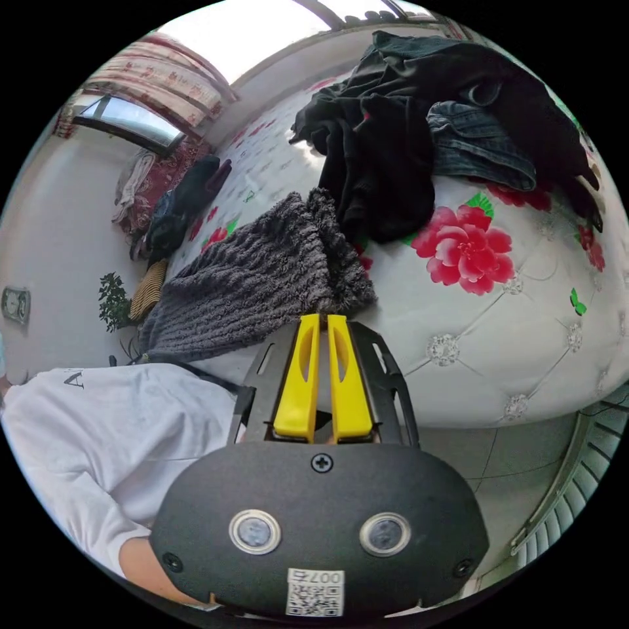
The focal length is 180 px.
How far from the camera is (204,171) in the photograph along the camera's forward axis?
0.762 metres

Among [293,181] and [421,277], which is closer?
[421,277]

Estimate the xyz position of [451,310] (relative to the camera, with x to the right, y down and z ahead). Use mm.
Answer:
(195, -13, 215)

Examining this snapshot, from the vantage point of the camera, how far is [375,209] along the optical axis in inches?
10.39

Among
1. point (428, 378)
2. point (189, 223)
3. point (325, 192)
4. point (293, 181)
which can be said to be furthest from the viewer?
point (189, 223)

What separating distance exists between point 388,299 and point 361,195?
17.7 cm

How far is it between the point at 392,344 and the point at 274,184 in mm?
600

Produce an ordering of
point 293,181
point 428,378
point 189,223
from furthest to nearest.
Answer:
point 189,223, point 293,181, point 428,378

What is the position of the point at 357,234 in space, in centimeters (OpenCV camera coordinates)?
(8.0, -15.0, 29.9)

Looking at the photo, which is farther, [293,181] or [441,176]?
[293,181]

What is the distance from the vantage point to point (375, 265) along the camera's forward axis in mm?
288

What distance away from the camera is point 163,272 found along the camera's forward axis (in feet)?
3.649

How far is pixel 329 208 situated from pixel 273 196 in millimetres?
308

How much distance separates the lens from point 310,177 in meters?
0.418

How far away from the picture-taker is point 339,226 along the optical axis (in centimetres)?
28.1

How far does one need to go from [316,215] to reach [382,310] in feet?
0.649

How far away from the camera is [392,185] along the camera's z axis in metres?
0.249

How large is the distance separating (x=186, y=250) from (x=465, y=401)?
1318 mm

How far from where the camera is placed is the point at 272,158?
1.878 ft

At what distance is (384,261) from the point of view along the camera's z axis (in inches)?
11.05

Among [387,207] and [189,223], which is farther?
[189,223]

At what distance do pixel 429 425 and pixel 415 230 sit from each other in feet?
0.998

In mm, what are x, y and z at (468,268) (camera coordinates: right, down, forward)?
(231, -76, 208)
